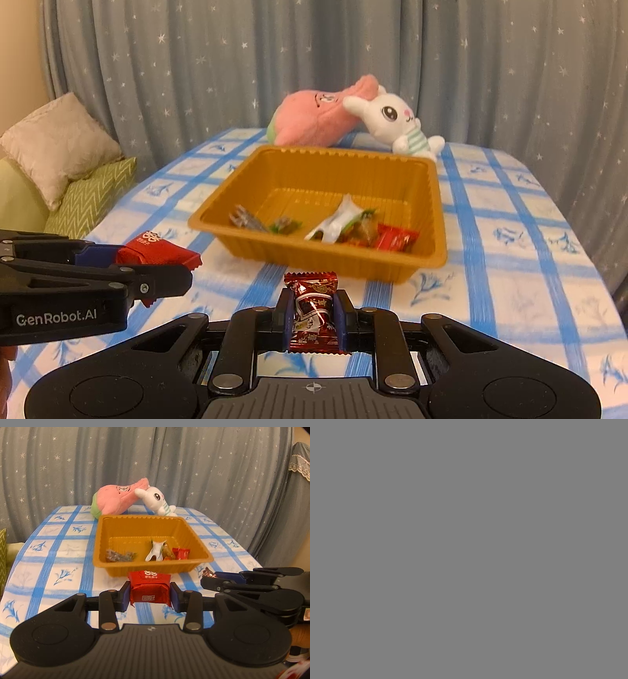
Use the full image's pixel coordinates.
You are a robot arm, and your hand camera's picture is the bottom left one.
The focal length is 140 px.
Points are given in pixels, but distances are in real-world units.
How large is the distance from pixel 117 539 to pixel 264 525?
4.445 ft

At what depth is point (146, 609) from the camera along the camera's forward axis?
0.26 m

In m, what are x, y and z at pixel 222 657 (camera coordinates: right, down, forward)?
(0.027, 0.040, 0.038)

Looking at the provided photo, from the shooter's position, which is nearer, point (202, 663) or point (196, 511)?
point (202, 663)

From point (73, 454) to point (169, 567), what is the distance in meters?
0.68

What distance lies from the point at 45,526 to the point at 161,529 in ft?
1.44

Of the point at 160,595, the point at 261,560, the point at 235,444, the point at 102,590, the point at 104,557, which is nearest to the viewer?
the point at 160,595

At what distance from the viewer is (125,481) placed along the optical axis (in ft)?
2.22

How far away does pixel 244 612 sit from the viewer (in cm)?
6.2

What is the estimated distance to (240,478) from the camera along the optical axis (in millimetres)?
838

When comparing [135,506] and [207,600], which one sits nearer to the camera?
[207,600]

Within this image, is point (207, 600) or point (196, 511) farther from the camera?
point (196, 511)

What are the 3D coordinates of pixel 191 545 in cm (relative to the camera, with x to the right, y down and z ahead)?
(11.3, -1.1, 39.5)

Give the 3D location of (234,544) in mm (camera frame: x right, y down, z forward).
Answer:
(338, -20, 520)

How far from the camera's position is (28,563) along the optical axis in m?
0.28

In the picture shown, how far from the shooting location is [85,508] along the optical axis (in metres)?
0.62

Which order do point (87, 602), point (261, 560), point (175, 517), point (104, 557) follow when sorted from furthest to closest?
1. point (261, 560)
2. point (175, 517)
3. point (104, 557)
4. point (87, 602)

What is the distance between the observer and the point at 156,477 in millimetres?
701

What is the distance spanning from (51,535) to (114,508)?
0.24m

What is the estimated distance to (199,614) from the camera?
0.07 metres

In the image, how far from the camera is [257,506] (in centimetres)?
92.4

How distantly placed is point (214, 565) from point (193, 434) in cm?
73.3

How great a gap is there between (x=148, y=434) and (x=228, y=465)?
54.1 centimetres
